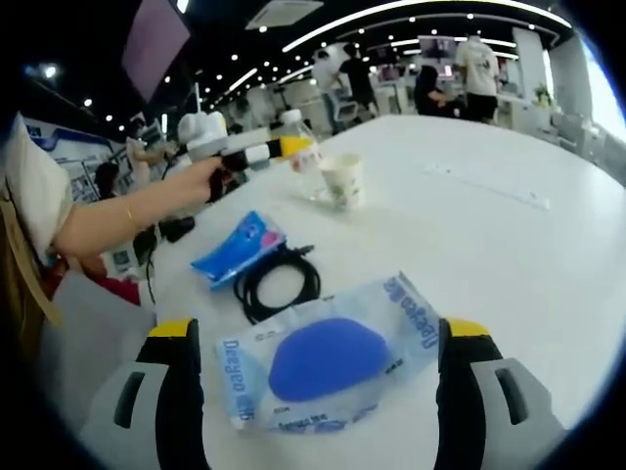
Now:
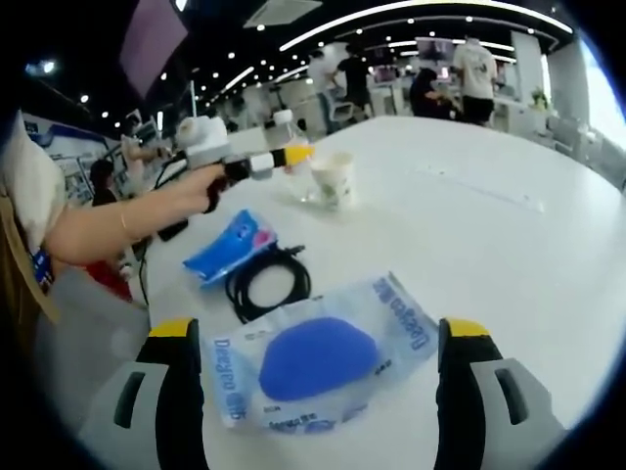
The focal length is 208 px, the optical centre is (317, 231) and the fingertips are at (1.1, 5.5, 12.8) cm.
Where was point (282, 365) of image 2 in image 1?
[292, 366]
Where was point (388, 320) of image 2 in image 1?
[399, 319]
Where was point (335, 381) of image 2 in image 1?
[345, 381]
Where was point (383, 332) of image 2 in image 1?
[394, 331]
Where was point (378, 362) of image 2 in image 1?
[388, 361]
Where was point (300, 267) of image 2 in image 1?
[310, 267]
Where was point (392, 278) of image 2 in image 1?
[403, 278]
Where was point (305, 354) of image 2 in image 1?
[316, 355]
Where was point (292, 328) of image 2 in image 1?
[303, 328]
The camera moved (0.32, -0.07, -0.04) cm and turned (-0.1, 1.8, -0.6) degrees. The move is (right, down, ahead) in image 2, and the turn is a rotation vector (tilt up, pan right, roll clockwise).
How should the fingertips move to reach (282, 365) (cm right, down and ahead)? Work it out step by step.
Match in image 1: (292, 366)
Lens distortion: too large to triangulate
Estimated depth ≈ 15.9 cm
Right of the camera ≈ -3.2 cm
Down from the camera ≈ 12.3 cm
From the fingertips = (right, down, depth) − fingertips = (-3.2, 12.3, 15.9) − (1.1, 5.5, 12.8) = (-4.3, 6.8, 3.1) cm
Between the fingers? no
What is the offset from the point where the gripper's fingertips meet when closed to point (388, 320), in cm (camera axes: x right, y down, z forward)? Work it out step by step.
Match in image 1: (399, 319)
Lens distortion: too large to triangulate
Estimated depth ≈ 17.0 cm
Right of the camera ≈ 6.6 cm
Down from the camera ≈ 8.2 cm
From the fingertips = (right, down, depth) − fingertips = (6.6, 8.2, 17.0) − (1.1, 5.5, 12.8) = (5.5, 2.7, 4.2) cm
Between the fingers? no
